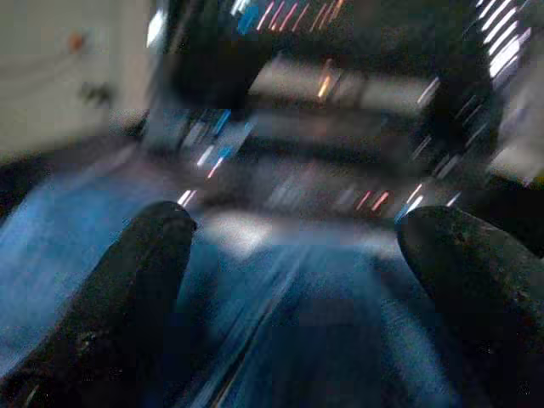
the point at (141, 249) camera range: 71 mm
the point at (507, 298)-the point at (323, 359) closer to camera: the point at (507, 298)
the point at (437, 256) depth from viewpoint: 85 mm
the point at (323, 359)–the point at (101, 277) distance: 58 mm
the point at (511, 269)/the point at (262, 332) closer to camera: the point at (511, 269)
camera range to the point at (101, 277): 65 mm
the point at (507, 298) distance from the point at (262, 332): 59 mm
